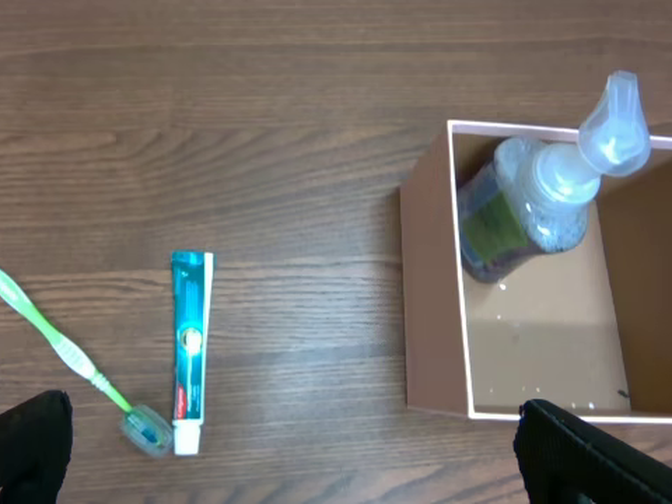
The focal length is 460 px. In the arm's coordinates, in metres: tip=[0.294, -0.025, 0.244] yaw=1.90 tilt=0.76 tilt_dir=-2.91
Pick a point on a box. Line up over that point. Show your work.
Box: pixel (601, 333)
Where the gripper would land: (259, 399)
Gap right in the picture ≈ 0.281 m
Gap up in the picture ≈ 0.054 m
Picture right, in the arm's axes = (cos(yaw), sin(yaw)) = (cos(1.90), sin(1.90)) = (-0.323, 0.946)
Picture up, in the arm's axes = (-sin(yaw), cos(yaw)) = (-0.946, -0.323)
Move = gap right · picture right + gap up · picture up = 0.281 · (-0.323, 0.946) + 0.054 · (-0.946, -0.323) = (-0.142, 0.248) m
Target = tip + move = (0.294, -0.025) + (-0.142, 0.248) = (0.152, 0.223) m
Length of the move = √((-0.142)² + 0.248²) = 0.286 m
Lined up to begin with (within 0.02 m)? 0.286 ≥ 0.02, so no
